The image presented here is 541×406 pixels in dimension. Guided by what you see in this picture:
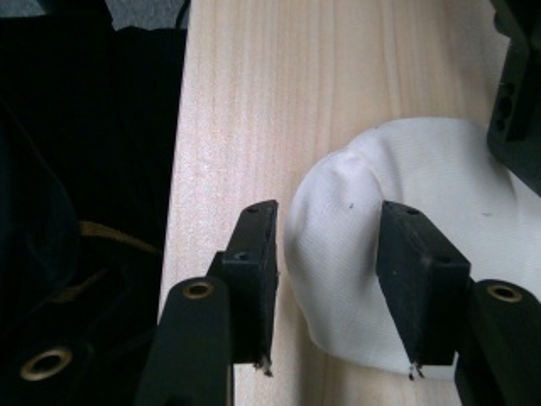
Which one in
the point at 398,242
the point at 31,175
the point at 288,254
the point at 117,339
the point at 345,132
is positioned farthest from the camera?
the point at 117,339

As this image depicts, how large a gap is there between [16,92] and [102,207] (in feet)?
0.287

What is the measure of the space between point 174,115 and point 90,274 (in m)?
0.120

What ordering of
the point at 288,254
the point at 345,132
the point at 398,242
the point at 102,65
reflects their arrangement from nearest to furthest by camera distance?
the point at 398,242, the point at 288,254, the point at 345,132, the point at 102,65

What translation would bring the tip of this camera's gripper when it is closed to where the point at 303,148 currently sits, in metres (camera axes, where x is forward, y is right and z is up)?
(0.025, -0.003, 0.027)

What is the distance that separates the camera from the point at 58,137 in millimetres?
241

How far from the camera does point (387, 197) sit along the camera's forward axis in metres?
0.100

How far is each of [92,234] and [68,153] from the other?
0.179ft

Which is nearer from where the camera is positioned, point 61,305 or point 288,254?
point 288,254

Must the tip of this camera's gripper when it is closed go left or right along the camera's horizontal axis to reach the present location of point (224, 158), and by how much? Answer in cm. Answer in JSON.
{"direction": "left", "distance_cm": 3.3}

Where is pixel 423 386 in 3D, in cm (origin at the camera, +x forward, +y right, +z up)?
(11.1, 4.8, -5.7)

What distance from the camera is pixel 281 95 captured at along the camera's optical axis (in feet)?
0.472

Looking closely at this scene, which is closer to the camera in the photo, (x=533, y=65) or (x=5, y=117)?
(x=533, y=65)

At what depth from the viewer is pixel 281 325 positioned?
0.122 meters

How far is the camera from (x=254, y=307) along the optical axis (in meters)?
0.070

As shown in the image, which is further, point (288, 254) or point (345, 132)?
point (345, 132)

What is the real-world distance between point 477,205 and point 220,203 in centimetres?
8.5

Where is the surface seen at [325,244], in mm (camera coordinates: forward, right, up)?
(95, 14, -11)

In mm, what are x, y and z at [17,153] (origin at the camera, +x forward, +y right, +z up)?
(214, -142, 28)

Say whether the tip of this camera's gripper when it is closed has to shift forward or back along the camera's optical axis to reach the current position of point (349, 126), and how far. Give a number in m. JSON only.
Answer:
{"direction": "forward", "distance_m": 0.026}

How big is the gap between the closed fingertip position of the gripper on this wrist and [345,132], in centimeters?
4.3

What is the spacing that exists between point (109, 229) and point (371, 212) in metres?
0.198

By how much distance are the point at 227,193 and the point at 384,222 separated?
64mm

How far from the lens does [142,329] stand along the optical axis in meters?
0.245

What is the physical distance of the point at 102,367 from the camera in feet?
0.180

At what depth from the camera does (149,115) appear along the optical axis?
26.1 centimetres

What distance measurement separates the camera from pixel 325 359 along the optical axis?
4.61 inches
